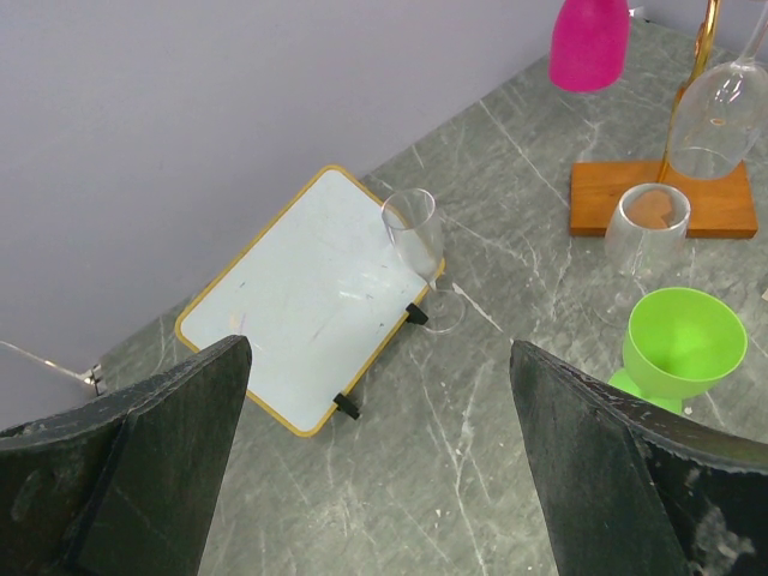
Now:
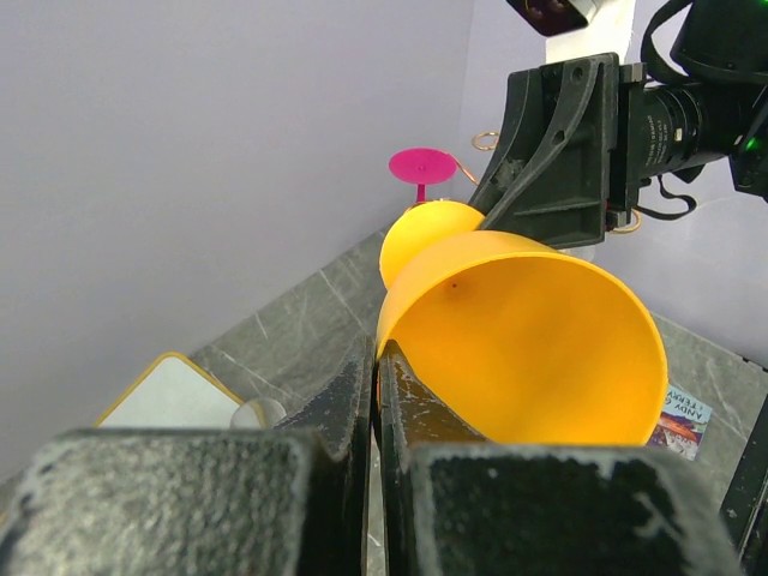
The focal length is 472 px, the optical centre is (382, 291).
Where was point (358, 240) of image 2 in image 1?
[522, 67]
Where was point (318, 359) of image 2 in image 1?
[474, 186]
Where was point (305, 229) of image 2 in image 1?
[464, 49]
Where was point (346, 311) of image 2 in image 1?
[506, 139]
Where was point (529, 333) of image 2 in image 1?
out of view
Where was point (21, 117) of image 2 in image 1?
out of view
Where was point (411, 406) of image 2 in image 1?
on the gripper
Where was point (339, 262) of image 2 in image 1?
[500, 90]
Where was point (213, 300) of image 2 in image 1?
[370, 127]
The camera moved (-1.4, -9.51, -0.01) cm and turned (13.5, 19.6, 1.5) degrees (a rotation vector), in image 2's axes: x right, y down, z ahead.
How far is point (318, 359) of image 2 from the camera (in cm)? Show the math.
Match in image 1: (474, 186)
Lens distortion: small
Without the rotation = (474, 186) rotated by (-13.5, -19.6, -1.5) degrees = (309, 300)
Parallax in y = 300 − 359 = -59 px
Pixels from centre = 300 − 291 = 9 px
Depth = (focal length × move down − pixels from centre × move ahead) / parallax = (472 × (-9.51) − 9 × (-0.01)) / (-59) = (-4488.72 − (-0.09)) / (-59) = -4488.63 / (-59) = 76.1 cm
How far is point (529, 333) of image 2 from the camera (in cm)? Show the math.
Match in image 1: out of view, so can't triangulate
Depth ≈ 19.1 cm
